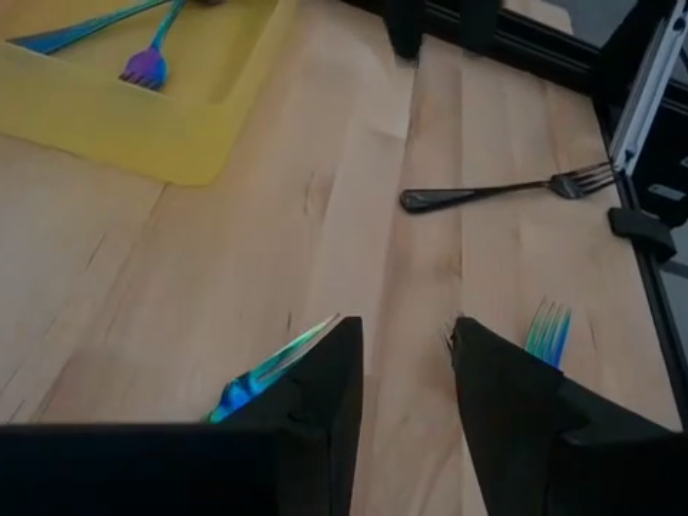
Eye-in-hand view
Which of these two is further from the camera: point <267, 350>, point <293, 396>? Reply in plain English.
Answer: Between point <267, 350> and point <293, 396>, the more distant from the lens is point <267, 350>.
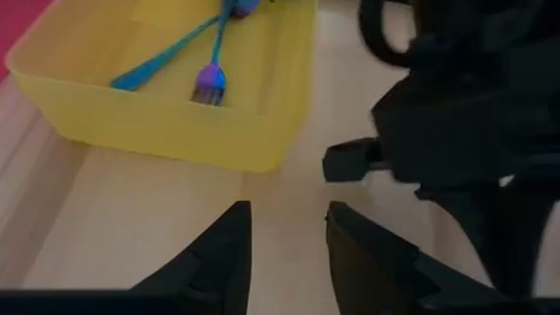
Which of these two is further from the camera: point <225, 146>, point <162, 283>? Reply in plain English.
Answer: Between point <225, 146> and point <162, 283>, the more distant from the lens is point <225, 146>.
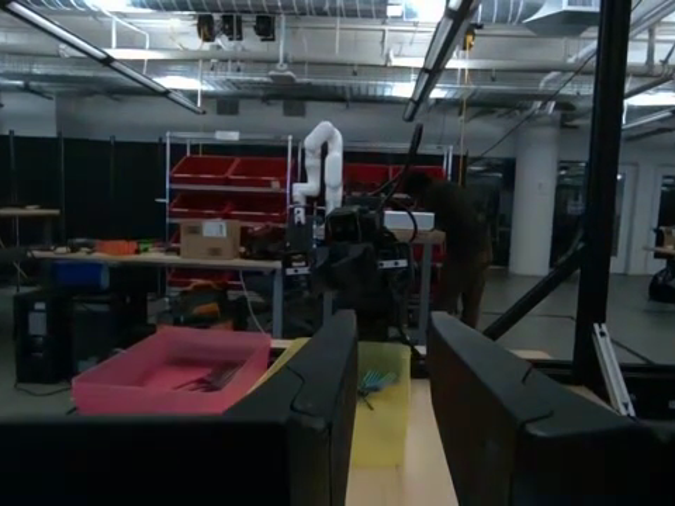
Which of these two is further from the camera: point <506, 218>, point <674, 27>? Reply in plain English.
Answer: Between point <506, 218> and point <674, 27>, the more distant from the lens is point <506, 218>.
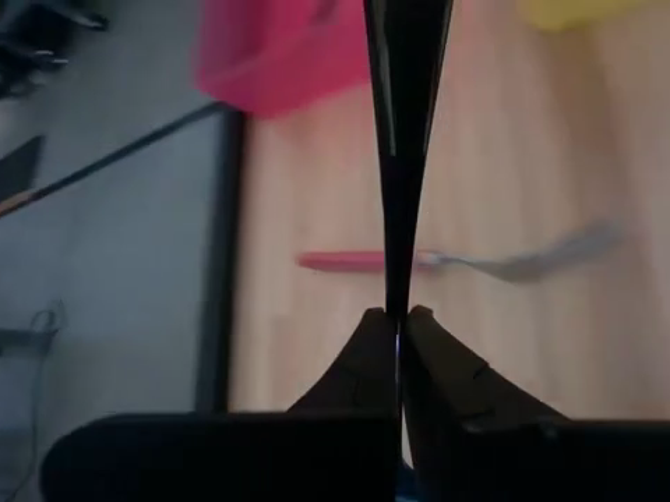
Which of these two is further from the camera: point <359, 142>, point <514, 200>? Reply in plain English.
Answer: Between point <359, 142> and point <514, 200>, the more distant from the lens is point <359, 142>.
